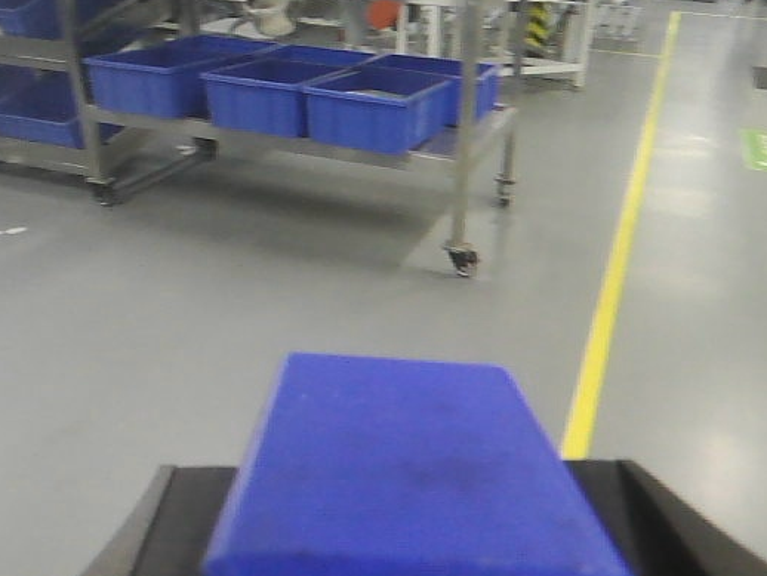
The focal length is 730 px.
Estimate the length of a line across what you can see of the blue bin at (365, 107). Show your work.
Physical span: about 46.8 cm
Edge pixels: (307, 99), (444, 119)
Apparent span = sqrt((444 - 307)^2 + (119 - 99)^2) = 138 px
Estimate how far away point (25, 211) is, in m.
2.717
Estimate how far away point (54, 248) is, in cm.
245.2
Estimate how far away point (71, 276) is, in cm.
229.0
